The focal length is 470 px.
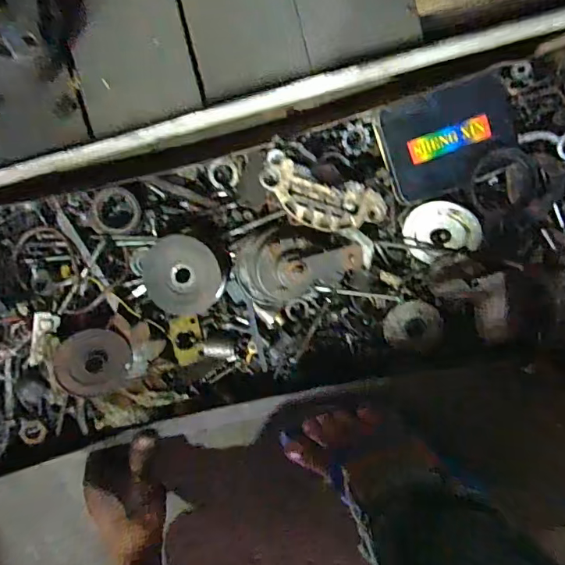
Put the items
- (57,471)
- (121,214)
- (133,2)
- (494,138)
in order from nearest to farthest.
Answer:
(133,2), (494,138), (121,214), (57,471)

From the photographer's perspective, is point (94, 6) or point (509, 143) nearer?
point (94, 6)

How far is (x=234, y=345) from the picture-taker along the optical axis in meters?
0.51

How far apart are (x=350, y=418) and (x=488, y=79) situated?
0.36 meters

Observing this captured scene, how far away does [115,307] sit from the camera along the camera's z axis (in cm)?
48.4

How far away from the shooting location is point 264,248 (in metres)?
0.43

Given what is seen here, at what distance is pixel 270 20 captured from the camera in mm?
363

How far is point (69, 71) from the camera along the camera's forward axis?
36.7cm

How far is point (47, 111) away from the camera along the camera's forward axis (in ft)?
1.23

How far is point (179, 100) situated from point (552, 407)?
18.20 inches

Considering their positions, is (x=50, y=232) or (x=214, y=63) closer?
(x=214, y=63)

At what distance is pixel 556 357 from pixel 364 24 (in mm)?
376

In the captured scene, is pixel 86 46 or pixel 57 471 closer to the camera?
pixel 86 46

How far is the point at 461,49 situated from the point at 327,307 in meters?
0.26

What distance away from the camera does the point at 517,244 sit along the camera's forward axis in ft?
1.57

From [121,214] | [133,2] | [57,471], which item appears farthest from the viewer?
[57,471]

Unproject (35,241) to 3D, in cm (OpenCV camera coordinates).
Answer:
(-26.8, -4.4, 50.6)

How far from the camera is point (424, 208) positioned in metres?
0.46

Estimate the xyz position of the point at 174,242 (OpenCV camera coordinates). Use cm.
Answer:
(-10.7, -4.0, 46.2)

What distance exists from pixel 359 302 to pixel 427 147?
0.17 m

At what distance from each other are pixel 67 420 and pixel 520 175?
21.53 inches

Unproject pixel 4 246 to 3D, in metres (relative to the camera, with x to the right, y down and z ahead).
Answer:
(-0.301, -0.039, 0.504)

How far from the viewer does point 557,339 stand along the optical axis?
487 millimetres
